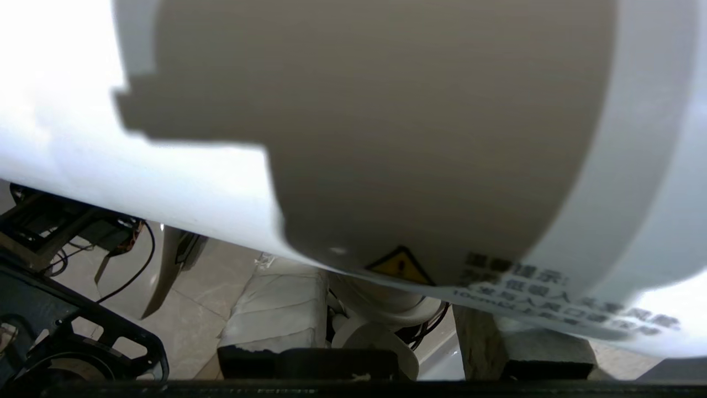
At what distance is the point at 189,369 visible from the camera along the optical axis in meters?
1.429

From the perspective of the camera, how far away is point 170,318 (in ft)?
4.458

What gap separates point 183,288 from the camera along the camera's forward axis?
4.316 feet

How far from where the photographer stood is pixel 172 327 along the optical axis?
4.499 feet

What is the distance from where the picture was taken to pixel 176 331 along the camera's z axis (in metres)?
1.376

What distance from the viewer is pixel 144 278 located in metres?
0.970
